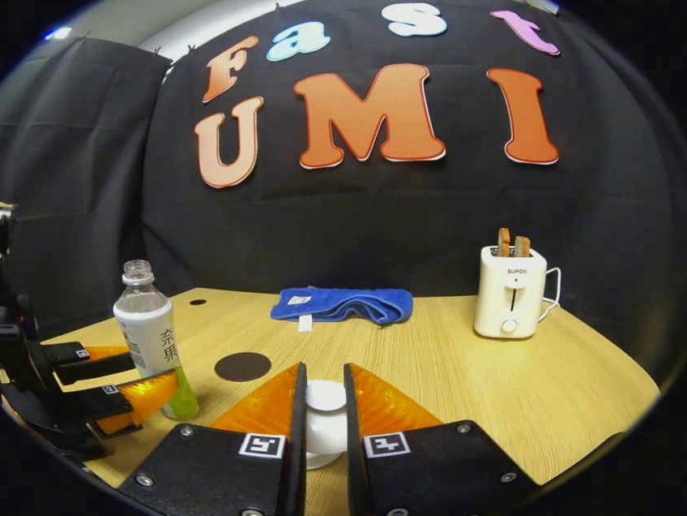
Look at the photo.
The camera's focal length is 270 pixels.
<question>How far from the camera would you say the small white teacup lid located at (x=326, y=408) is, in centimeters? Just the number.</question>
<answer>10.6</answer>
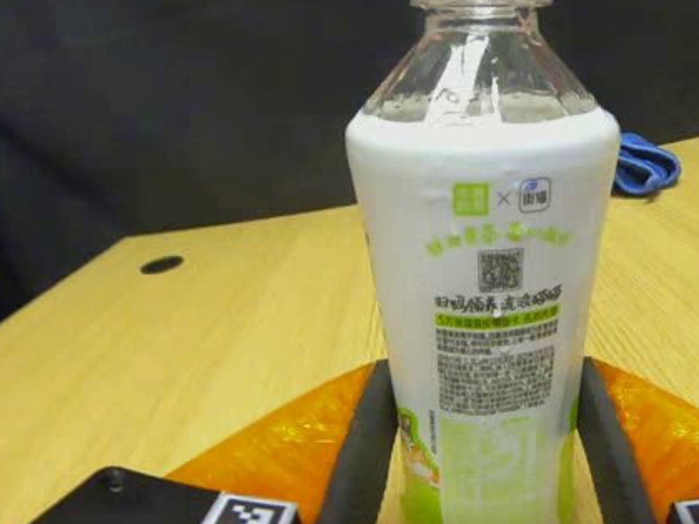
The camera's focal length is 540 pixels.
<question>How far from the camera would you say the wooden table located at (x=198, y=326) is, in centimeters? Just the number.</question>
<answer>44.7</answer>
